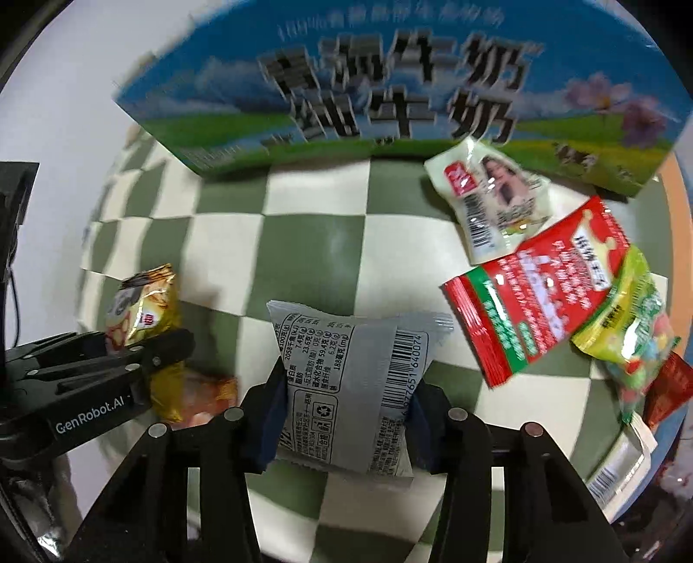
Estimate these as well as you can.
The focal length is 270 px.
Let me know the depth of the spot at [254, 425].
6.8 cm.
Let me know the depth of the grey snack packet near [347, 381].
9.1 cm.
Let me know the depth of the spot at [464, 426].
6.4 cm.
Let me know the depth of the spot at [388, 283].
12.9 cm.
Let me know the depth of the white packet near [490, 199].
11.1 cm.
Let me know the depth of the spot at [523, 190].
10.5 cm.
